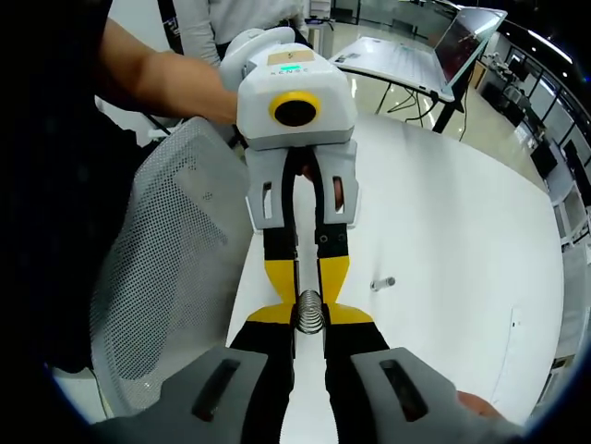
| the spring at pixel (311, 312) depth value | 10.4 centimetres. |
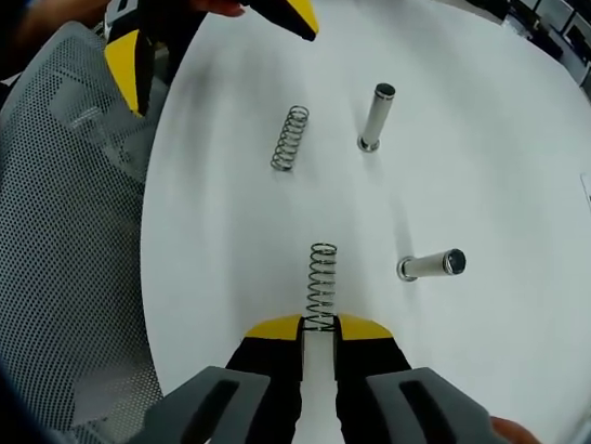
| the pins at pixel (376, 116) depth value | 12.6 centimetres. |
